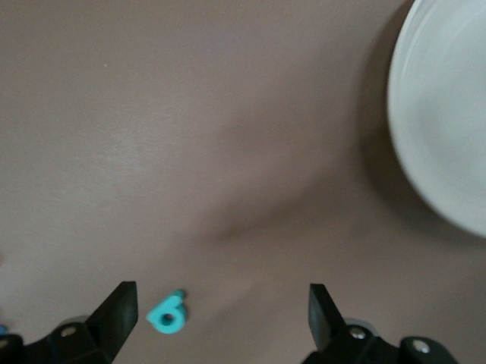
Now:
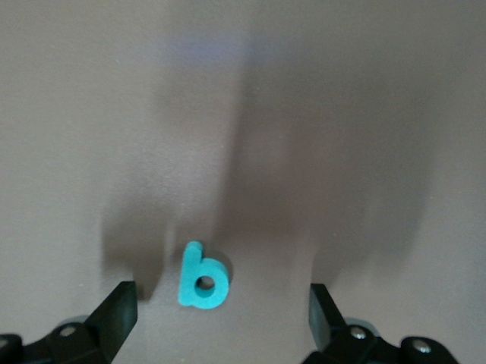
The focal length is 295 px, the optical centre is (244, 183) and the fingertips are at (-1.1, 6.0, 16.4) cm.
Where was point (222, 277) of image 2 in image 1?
[180, 316]
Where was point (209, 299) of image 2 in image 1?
[169, 327]
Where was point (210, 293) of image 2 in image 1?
[171, 323]
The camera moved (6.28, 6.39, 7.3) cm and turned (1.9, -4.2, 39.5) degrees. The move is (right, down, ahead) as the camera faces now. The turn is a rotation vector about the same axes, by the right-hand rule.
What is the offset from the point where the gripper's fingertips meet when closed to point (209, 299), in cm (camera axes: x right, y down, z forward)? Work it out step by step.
Match in image 1: (169, 327)
Lens distortion: small
Corrected for the turn = (169, 327) rotated by (-1.9, 4.2, -39.5) degrees = (302, 346)
Parallax in x = 302 − 209 = 93 px
Pixels from centre = 302 − 244 = 58 px
Depth = (focal length × move right − pixels from centre × move ahead) ÷ parallax = (295 × 6.28 − 58 × 7.3) ÷ 93 = (1852.6 − 423.4) ÷ 93 = 1429.2 ÷ 93 = 15.4 cm
Right of the camera = (x − centre x) × depth ÷ focal length = (209 − 244) × 15.4 ÷ 295 = -1.8 cm
Down from the camera = (y − centre y) × depth ÷ focal length = (299 − 183) × 15.4 ÷ 295 = 6.1 cm
Offset = (right, down, depth) − fingertips = (-1.8, 6.1, 15.4) − (-1.1, 6.0, 16.4) = (-0.7, 0.1, -1.0) cm
If I closed now, would that point be between the fingertips? yes
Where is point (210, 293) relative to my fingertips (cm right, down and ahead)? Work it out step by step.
Match in image 1: (171, 323)
Lens distortion: small
Corrected for the turn = (171, 323) rotated by (-1.9, 4.2, -39.5) degrees = (301, 342)
Parallax in x = 301 − 210 = 91 px
Pixels from centre = 301 − 244 = 57 px
Depth = (focal length × move right − pixels from centre × move ahead) ÷ parallax = (295 × 6.28 − 57 × 7.3) ÷ 91 = (1852.6 − 416.1) ÷ 91 = 1436.5 ÷ 91 = 15.8 cm
Right of the camera = (x − centre x) × depth ÷ focal length = (210 − 244) × 15.8 ÷ 295 = -1.8 cm
Down from the camera = (y − centre y) × depth ÷ focal length = (293 − 183) × 15.8 ÷ 295 = 5.9 cm
Offset = (right, down, depth) − fingertips = (-1.8, 5.9, 15.8) − (-1.1, 6.0, 16.4) = (-0.7, -0.1, -0.6) cm
If I closed now, would that point be between the fingertips? yes
